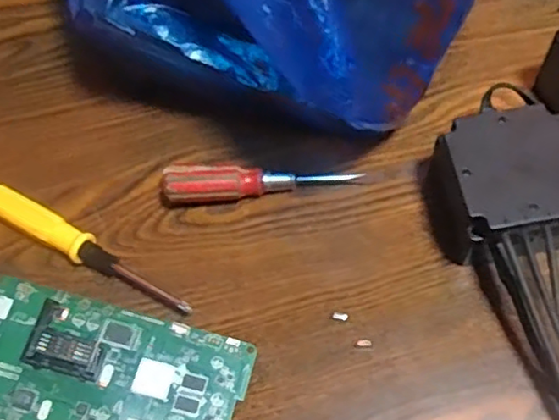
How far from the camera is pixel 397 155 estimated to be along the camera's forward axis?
428 mm

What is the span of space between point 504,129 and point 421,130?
7.2 centimetres

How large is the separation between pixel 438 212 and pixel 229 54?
162 mm

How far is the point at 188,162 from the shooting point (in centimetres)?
43.4

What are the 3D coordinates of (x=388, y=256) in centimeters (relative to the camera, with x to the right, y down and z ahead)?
(6.9, 3.0, 39.1)

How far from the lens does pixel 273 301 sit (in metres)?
0.38

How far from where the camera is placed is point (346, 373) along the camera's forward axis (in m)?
0.35

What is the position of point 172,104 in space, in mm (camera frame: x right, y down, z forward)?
(-75, -72, 461)

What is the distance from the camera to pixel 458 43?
47.3 cm

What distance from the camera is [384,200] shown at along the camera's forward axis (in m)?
0.41

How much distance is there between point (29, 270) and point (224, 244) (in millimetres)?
126

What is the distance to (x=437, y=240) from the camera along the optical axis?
39.2 cm

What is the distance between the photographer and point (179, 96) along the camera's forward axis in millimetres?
451

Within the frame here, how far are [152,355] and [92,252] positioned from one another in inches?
3.14

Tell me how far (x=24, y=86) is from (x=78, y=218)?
13.2 cm

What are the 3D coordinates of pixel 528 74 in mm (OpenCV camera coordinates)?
(177, -94, 455)

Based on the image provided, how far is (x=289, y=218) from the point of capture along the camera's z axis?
412 mm
